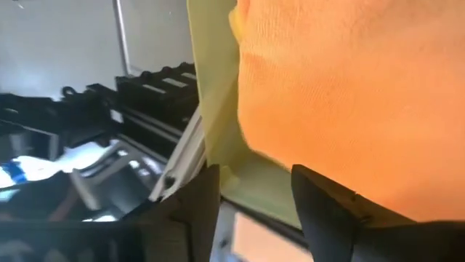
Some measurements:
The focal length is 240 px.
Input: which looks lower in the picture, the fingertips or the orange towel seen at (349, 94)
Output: In the picture, the fingertips appear lower than the orange towel seen at (349, 94).
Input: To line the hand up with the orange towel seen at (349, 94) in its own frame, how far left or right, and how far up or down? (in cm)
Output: The in-plane displacement from the gripper axis to the orange towel seen at (349, 94) amounts to 7.1 cm right and 2.2 cm up.
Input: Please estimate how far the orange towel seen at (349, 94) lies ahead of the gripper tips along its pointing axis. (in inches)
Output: The approach-axis offset between the TCP and the orange towel seen at (349, 94) is 2.7 in.
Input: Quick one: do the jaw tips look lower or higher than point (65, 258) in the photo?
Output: The jaw tips are higher in the photo.
